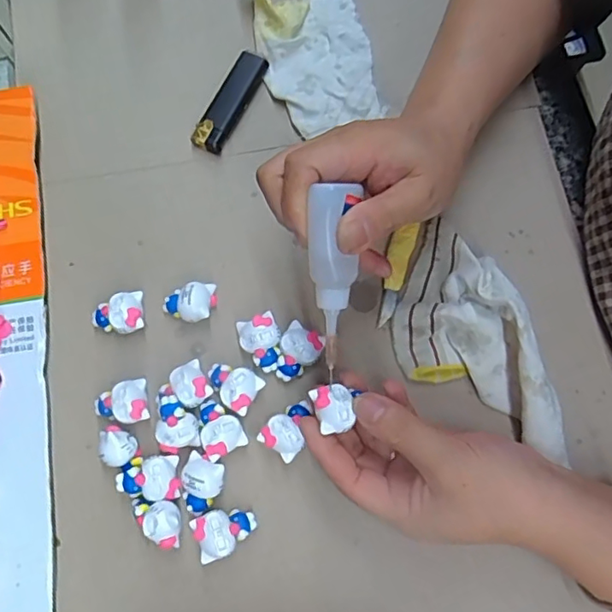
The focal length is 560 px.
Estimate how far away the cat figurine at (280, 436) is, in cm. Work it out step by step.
Edge pixels: (306, 401), (268, 448)
Actual size ~ 3.7 cm
Size in the image = sqrt((306 - 268)**2 + (448 - 401)**2) = 60 px
Distance = focal length * actual size / size in the image = 560 * 3.7 / 60 = 34.5 cm
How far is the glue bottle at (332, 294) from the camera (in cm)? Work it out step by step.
Edge pixels: (332, 182), (332, 382)
Actual size ~ 10.2 cm
Size in the image = 382 - 182 = 200 px
Distance = focal length * actual size / size in the image = 560 * 10.2 / 200 = 28.6 cm
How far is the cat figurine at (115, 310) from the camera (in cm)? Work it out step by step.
Edge pixels: (92, 314), (144, 314)
Actual size ~ 3.3 cm
Size in the image = 144 - 92 = 52 px
Distance = focal length * actual size / size in the image = 560 * 3.3 / 52 = 35.5 cm
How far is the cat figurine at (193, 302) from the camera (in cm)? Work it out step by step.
Edge pixels: (164, 302), (217, 302)
Actual size ~ 3.4 cm
Size in the image = 217 - 164 = 53 px
Distance = focal length * actual size / size in the image = 560 * 3.4 / 53 = 35.9 cm
